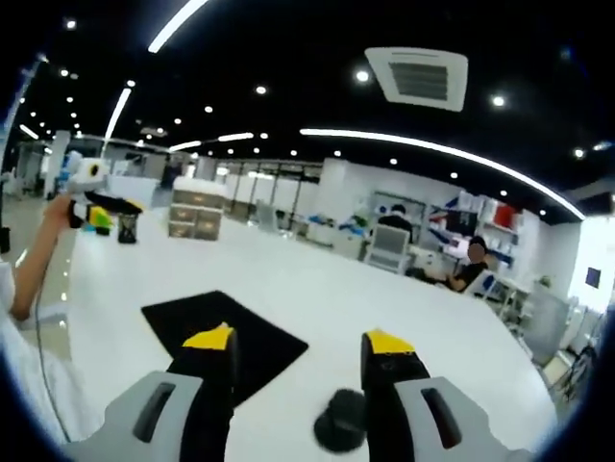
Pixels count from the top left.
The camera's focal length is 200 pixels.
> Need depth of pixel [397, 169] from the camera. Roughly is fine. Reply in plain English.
Close to 4.7 metres.
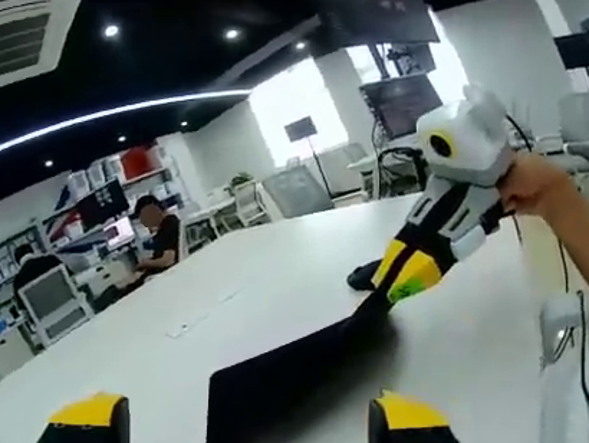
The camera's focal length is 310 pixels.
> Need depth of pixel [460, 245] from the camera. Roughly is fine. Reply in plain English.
Close to 0.2 metres.
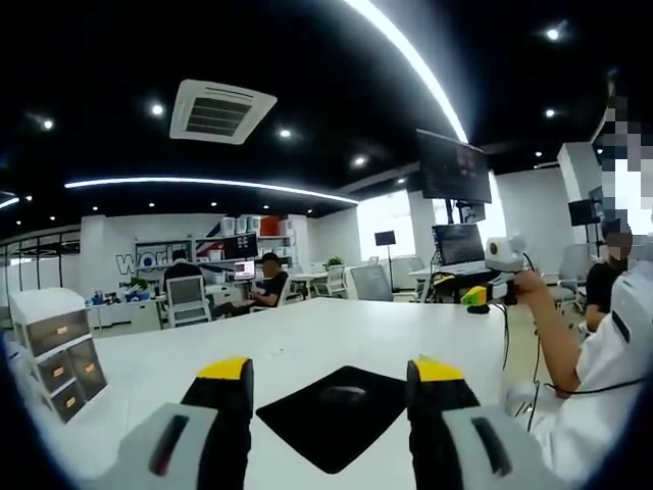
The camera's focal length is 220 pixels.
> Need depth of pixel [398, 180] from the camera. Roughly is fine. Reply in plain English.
Close to 4.6 metres.
